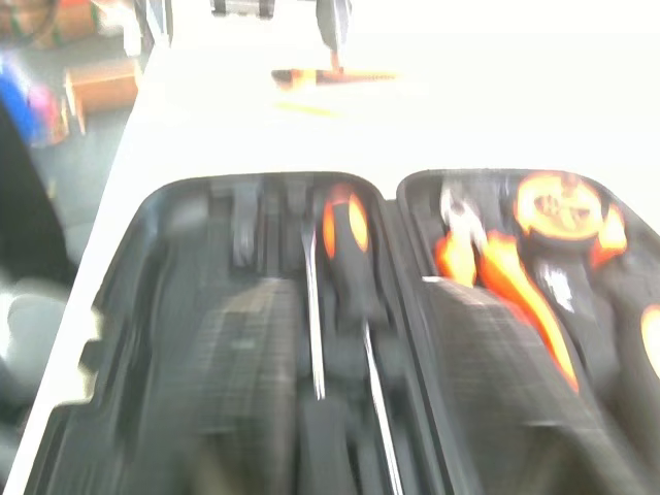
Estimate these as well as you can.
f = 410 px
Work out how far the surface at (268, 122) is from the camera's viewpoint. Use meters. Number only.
0.350
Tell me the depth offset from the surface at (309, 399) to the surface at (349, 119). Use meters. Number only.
0.191
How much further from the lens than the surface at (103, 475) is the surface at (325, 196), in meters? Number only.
0.111
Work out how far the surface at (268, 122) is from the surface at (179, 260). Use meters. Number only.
0.171
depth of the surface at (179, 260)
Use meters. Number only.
0.226
